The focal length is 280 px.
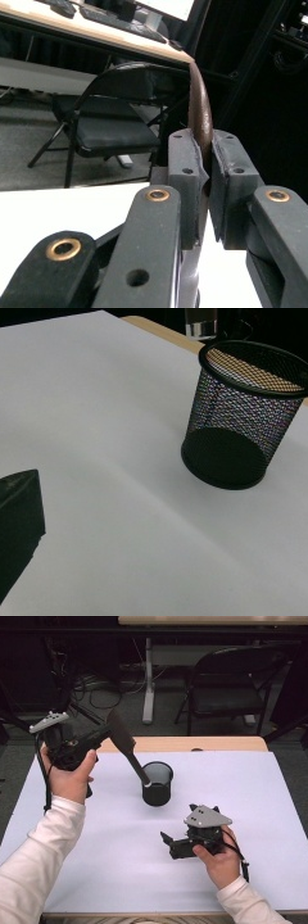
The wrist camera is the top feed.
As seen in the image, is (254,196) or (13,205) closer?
(254,196)

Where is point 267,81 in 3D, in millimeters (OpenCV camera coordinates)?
(558, -357, 1315)

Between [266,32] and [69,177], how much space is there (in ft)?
3.48

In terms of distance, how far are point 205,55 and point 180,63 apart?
162 mm

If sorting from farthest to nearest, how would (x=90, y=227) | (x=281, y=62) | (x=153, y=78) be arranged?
1. (x=281, y=62)
2. (x=153, y=78)
3. (x=90, y=227)

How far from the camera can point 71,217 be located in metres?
0.46

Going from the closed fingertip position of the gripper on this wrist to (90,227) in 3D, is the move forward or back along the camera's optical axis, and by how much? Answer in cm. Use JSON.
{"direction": "forward", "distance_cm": 34.0}

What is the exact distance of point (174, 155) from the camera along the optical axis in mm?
94

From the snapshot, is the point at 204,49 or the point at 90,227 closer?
the point at 90,227

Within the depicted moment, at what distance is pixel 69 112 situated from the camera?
1045 millimetres

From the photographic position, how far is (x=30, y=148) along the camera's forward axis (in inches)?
62.69

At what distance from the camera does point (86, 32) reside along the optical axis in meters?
1.04

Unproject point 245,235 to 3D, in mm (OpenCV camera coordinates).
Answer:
(28, 25, 84)

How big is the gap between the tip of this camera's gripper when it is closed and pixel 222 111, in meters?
1.40

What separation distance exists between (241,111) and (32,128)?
1.23 m

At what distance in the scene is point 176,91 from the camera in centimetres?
118.8

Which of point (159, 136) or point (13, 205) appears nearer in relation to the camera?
point (13, 205)

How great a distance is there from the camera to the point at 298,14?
1.16 m

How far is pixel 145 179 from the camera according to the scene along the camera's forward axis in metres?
1.69

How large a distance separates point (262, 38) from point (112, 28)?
2.245 feet

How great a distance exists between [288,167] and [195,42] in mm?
779

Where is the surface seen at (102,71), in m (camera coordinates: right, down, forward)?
(-0.337, -0.548, 1.882)

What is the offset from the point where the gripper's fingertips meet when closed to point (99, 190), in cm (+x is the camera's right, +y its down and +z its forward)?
(-12.3, 6.8, 43.5)

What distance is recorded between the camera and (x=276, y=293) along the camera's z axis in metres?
0.06

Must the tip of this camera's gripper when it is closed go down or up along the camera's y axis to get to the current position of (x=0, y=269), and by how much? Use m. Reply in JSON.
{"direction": "down", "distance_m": 0.137}

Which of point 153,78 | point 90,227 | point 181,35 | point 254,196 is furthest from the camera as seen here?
point 181,35

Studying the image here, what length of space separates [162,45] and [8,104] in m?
1.11
